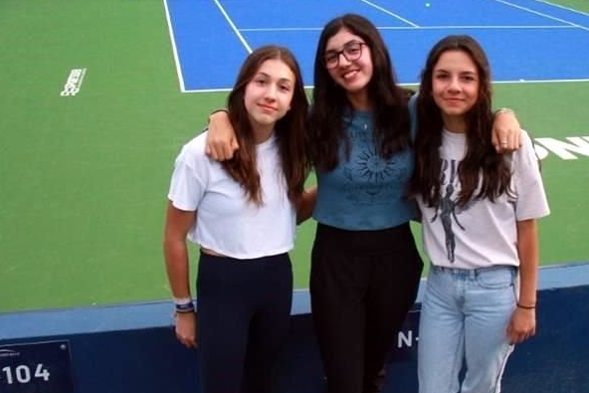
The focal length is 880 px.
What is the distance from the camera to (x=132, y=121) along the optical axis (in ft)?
36.2

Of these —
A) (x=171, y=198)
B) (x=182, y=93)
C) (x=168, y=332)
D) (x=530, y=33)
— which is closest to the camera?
(x=171, y=198)

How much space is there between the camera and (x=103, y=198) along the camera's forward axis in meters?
8.38

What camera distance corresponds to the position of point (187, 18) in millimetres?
19574

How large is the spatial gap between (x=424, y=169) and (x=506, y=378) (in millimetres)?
1627

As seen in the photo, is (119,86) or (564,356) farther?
(119,86)

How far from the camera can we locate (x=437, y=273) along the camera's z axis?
3.52m

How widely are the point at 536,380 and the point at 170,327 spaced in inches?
75.6

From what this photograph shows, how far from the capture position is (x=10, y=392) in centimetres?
387

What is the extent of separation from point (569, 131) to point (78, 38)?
1013cm

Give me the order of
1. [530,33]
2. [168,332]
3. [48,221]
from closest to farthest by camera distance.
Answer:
[168,332], [48,221], [530,33]

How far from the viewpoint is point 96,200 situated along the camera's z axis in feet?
27.4

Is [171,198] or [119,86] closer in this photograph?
[171,198]

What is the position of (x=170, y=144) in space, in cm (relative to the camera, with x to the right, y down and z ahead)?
(-140, -59, 1006)

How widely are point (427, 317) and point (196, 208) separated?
1.04 m

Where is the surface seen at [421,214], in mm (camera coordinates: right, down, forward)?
(510, 72, 3501)

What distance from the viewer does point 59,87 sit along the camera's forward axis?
42.8 ft

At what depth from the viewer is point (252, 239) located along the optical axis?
3.36 meters

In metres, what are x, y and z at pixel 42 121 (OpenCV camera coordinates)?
(-3.13, -0.92, 11.11)

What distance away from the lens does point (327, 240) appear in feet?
11.4

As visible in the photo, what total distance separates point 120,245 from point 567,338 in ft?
13.4

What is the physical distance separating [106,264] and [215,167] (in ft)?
12.9

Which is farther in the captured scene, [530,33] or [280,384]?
[530,33]
